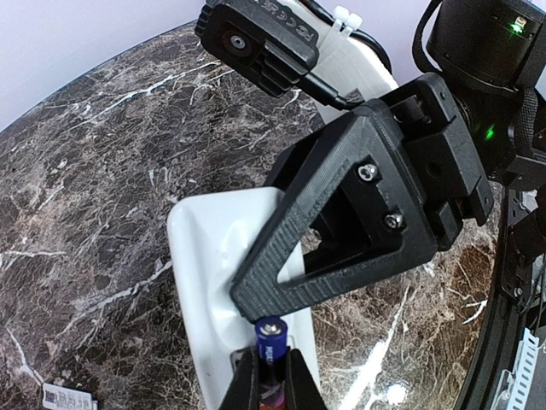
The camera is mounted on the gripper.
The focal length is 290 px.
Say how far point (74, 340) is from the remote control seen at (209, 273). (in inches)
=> 8.6
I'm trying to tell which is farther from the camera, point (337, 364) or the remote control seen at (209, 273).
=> point (337, 364)
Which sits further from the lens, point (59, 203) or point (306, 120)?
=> point (306, 120)
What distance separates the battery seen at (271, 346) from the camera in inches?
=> 3.3
